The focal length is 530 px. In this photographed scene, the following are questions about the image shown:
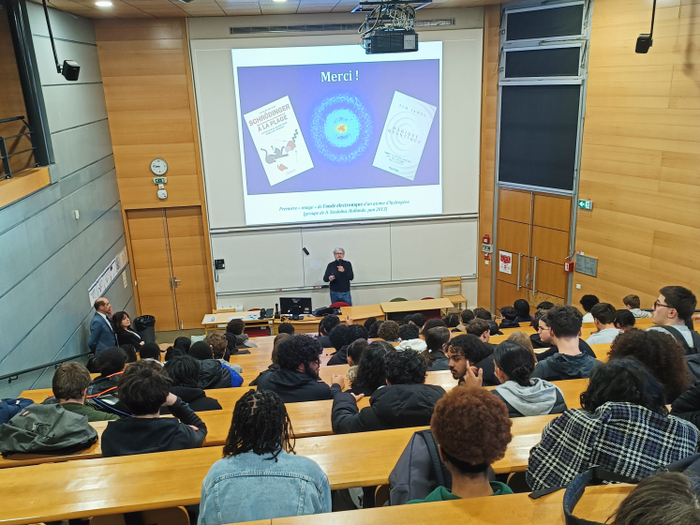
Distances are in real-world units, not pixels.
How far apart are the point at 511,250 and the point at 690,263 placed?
117 inches

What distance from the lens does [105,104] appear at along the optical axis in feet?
27.8

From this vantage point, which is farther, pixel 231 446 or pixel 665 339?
pixel 665 339

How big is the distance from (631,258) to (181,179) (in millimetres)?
6967

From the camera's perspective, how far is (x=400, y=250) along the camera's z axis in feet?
31.0

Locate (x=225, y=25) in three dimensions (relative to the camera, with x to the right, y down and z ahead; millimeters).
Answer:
(-1956, -3711, 8359)

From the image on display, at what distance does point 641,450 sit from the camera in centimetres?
184

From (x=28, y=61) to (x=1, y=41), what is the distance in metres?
0.38

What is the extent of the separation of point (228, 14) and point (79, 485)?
765 cm

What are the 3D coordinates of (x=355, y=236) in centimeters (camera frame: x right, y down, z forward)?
(10, -45, 931)

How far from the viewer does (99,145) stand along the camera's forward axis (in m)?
7.96

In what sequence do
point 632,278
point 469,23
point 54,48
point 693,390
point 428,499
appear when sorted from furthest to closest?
point 469,23 > point 632,278 > point 54,48 > point 693,390 > point 428,499

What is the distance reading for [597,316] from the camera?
206 inches

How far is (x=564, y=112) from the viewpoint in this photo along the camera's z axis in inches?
313

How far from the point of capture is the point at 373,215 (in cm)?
931

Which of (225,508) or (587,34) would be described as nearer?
(225,508)

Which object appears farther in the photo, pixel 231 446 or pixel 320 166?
pixel 320 166

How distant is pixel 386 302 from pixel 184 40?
211 inches

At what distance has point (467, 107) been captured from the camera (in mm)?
9024

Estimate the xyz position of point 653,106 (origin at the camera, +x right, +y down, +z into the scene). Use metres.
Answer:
(3.83, -1.97, 6.77)

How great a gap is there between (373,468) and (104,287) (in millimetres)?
6457

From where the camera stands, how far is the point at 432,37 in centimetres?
871

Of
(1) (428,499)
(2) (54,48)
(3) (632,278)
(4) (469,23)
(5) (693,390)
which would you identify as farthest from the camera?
(4) (469,23)
